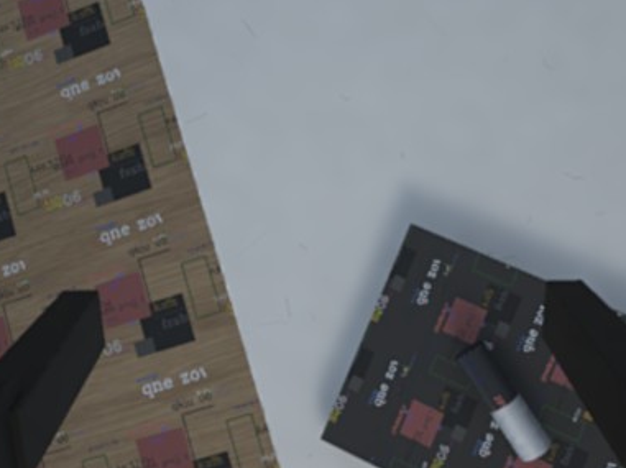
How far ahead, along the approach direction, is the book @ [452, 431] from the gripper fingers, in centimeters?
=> 22.5 centimeters.
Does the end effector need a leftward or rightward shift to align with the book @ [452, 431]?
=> Right.
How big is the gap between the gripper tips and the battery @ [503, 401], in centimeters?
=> 29.4 centimeters.
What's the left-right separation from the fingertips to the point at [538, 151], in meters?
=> Right by 0.145 meters.
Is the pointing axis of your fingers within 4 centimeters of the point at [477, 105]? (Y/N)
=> N.
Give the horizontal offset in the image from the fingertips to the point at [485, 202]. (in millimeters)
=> Right by 111 millimeters.
